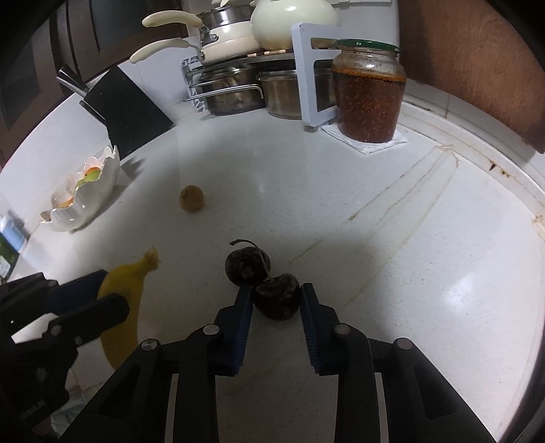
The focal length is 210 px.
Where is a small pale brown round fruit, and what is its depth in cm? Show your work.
Pixel: (191, 197)
Opposite edges: (188, 211), (194, 185)
Span in pixels = sqrt((194 - 188)^2 + (211 - 185)^2) = 27 px
Physical span: about 2.6 cm
Distance from the camera = focal length * physical span / span in pixels = 210 * 2.6 / 27 = 20.2 cm
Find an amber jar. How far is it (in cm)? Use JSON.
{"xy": [370, 79], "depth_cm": 17.5}
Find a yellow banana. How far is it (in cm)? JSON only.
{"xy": [123, 280], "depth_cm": 9.4}
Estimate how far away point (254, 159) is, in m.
0.254
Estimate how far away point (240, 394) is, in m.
0.096
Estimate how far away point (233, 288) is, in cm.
14.4
